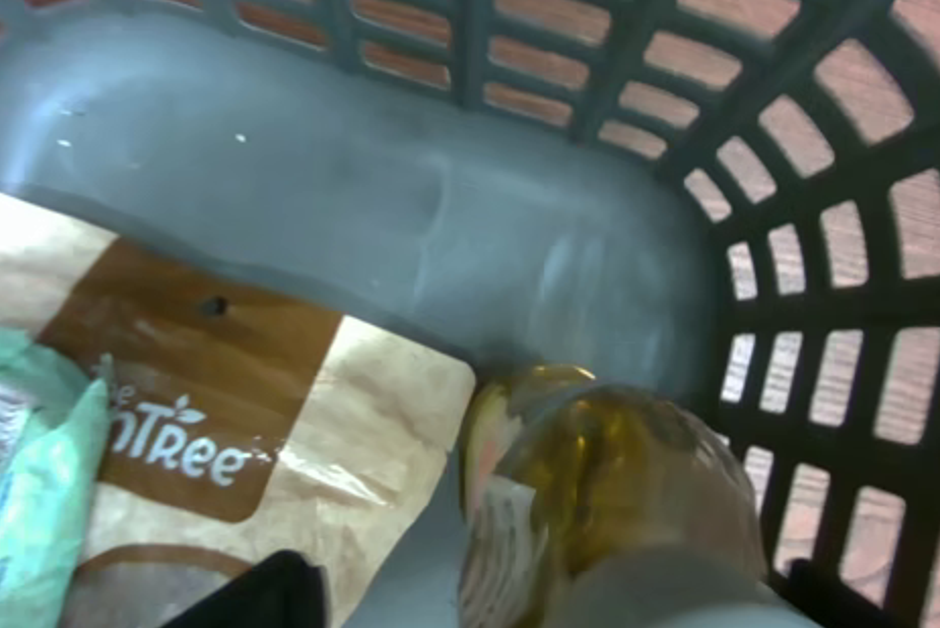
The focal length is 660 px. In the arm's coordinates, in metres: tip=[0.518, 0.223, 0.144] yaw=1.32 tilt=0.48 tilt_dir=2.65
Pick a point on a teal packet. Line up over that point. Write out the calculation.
Teal packet: pixel (1, 409)
Going straight down, the gripper lands at: (540, 586)
Offset right in the picture: about -0.117 m
Offset up in the picture: about 0.020 m
Picture right, in the arm's axes = (cos(yaw), sin(yaw)) = (cos(1.32), sin(1.32)) = (0.248, 0.969)
Picture up, in the arm's axes = (-sin(yaw), cos(yaw)) = (-0.969, 0.248)
Move = offset right * picture right + offset up * picture up = -0.117 * (0.248, 0.969) + 0.020 * (-0.969, 0.248) = (-0.048, -0.108) m
Target = tip + move = (0.518, 0.223) + (-0.048, -0.108) = (0.470, 0.115) m
Length of the move = sqrt((-0.048)^2 + (-0.108)^2) = 0.118 m
Lined up before the move (within 0.02 m)? 0.118 >= 0.02, so no
